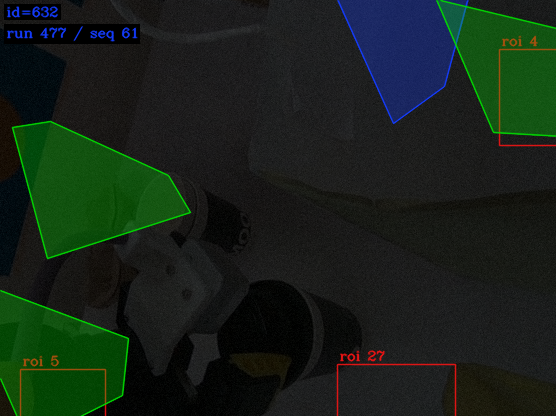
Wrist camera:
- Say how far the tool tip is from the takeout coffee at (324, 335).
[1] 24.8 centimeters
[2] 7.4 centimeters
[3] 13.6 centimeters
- 1
